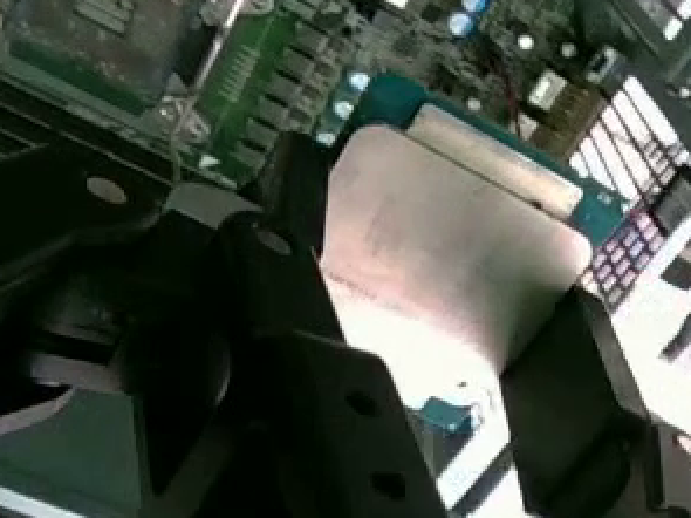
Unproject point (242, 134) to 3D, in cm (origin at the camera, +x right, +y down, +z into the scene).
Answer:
(-3.9, -4.7, 36.0)

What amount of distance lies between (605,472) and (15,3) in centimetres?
28.5

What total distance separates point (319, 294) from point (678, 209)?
136mm

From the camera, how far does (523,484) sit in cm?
14.1

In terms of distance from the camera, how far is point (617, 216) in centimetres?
14.6

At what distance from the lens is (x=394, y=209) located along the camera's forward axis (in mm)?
144

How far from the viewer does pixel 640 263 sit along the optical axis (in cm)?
22.0

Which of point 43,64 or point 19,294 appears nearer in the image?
point 19,294

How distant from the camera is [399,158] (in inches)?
5.52

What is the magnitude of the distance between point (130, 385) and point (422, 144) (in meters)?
0.058

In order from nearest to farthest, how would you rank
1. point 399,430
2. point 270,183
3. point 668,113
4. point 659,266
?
point 399,430, point 270,183, point 659,266, point 668,113

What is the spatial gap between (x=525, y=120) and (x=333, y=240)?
20.9cm

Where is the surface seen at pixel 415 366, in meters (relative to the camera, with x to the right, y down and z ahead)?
(0.012, 0.019, 0.159)

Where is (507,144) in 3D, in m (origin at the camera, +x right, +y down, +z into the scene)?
(0.025, -0.017, 0.143)

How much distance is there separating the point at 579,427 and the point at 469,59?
231mm

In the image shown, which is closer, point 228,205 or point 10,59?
point 228,205

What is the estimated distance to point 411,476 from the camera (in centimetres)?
8.2

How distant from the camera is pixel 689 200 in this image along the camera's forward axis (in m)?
0.214

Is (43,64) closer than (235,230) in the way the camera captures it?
No

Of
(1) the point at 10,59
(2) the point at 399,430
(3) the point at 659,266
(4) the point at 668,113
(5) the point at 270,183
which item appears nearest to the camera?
(2) the point at 399,430

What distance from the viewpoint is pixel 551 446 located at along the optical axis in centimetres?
13.9

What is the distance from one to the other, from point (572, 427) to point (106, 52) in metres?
0.260

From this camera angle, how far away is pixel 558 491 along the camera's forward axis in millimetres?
133
